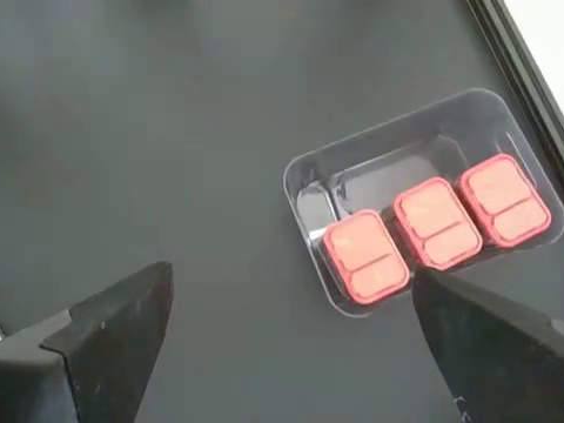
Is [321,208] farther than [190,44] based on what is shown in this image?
No

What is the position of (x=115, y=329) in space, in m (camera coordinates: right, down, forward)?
(-0.031, 0.022, 0.070)

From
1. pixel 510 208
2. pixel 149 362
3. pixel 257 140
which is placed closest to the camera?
pixel 149 362

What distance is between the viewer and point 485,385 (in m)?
0.08

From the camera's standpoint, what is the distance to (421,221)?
30.0cm

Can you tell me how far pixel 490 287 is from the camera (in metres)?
0.37

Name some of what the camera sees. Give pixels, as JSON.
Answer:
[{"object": "clear bin", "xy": [307, 176]}]

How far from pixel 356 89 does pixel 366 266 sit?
21.0 cm

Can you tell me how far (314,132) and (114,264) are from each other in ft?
0.82

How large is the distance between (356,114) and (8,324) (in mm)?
426

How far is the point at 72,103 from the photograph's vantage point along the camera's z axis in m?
0.42

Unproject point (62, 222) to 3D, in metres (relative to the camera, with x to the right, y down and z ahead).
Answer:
(-0.236, 0.012, 0.397)

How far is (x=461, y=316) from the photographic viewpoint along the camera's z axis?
0.09 m

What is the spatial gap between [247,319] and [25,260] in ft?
0.81

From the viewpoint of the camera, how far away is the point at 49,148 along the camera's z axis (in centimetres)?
41.4

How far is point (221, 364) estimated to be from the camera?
0.37 metres

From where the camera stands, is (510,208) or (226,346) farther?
(226,346)

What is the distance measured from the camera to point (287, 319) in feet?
1.22
